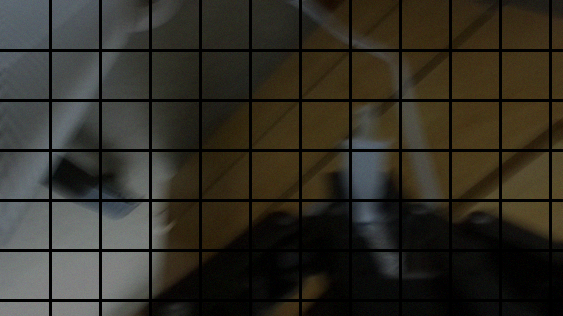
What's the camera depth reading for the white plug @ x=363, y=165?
15.2 cm
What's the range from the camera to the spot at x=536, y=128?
36.0 cm
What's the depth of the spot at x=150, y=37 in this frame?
95.0 cm
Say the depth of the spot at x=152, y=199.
121.2 cm
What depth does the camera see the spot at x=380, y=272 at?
8.7 cm
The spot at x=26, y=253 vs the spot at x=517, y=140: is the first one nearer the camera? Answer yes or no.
no
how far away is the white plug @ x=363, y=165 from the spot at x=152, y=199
116.7 cm
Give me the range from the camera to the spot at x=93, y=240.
125.8 cm
